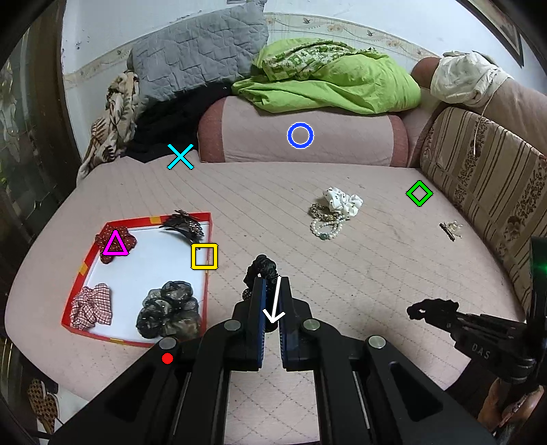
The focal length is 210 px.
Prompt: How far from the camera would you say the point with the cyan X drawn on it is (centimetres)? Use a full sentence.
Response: From the viewpoint of this photo, the point with the cyan X drawn on it is 68.1 centimeters away.

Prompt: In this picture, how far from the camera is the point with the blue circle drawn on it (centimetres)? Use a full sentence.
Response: The range from the camera to the point with the blue circle drawn on it is 64.8 centimeters.

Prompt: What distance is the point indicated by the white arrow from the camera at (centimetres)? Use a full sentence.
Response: Along the camera's viewing axis, the point indicated by the white arrow is 11.1 centimeters out.

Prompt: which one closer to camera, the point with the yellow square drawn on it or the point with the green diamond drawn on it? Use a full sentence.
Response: Out of the point with the yellow square drawn on it and the point with the green diamond drawn on it, closest to the camera is the point with the yellow square drawn on it.

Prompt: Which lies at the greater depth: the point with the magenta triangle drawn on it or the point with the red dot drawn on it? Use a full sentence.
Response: As for the point with the magenta triangle drawn on it and the point with the red dot drawn on it, the farther away is the point with the magenta triangle drawn on it.

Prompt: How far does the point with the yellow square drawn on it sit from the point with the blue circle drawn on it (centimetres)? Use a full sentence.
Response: The straight-line distance between the point with the blue circle drawn on it and the point with the yellow square drawn on it is 51.2 centimeters.

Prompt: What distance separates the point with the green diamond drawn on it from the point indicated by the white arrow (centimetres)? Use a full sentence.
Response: The straight-line distance between the point with the green diamond drawn on it and the point indicated by the white arrow is 67.0 centimeters.

